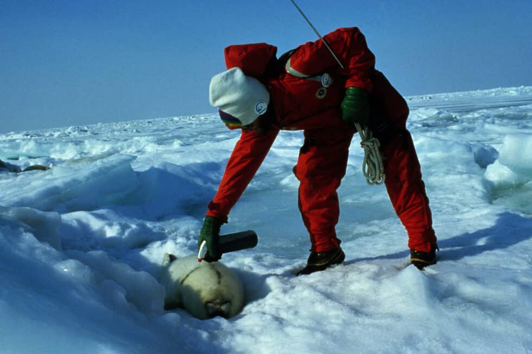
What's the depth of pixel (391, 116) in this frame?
241.0 cm

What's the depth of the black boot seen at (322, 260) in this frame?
253.2 cm

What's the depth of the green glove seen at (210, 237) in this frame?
228.1 cm

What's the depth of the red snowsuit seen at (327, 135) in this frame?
247.3 cm

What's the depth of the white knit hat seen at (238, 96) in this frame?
215.9 cm

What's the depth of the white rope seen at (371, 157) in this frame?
239.4 cm

